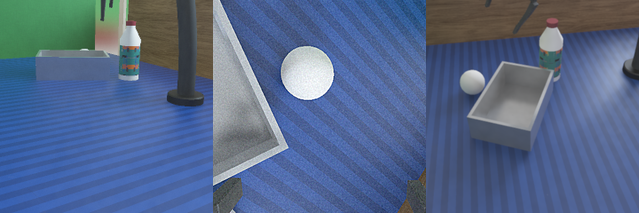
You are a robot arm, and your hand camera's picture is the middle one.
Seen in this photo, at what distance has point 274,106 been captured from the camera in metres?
0.308

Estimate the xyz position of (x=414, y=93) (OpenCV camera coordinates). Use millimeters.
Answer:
(167, -23, 383)

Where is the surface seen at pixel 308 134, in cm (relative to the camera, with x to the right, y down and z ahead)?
(-1.6, 4.1, 32.2)

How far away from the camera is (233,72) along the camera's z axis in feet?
0.952

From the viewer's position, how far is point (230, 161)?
25.9cm

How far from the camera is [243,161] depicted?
0.765 ft

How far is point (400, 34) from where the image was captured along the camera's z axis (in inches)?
14.75

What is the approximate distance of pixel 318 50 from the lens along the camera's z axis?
272mm

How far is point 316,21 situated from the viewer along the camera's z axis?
32.9 centimetres

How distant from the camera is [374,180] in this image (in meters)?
0.355

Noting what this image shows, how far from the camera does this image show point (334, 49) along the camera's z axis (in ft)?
1.106
